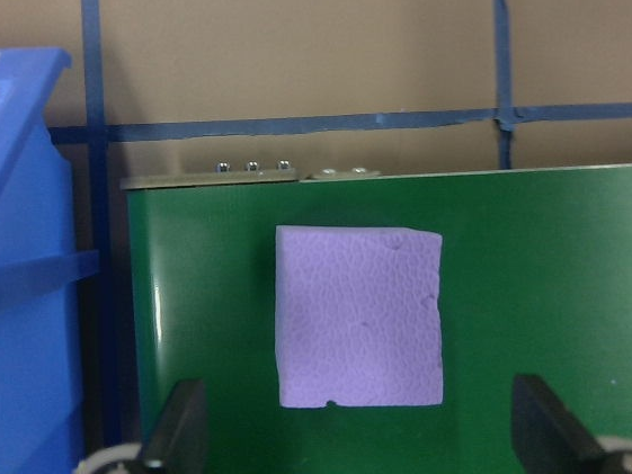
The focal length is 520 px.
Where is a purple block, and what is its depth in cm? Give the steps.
Location: (358, 316)
Edges: (359, 227), (359, 407)
Span in pixels = 407 − 227 = 180 px
True span ≈ 7.4 cm
Depth = focal length × true span / span in pixels = 520 × 7.4 / 180 = 21.4 cm
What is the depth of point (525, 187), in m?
0.241
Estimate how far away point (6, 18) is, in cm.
29.1
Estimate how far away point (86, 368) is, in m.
0.291
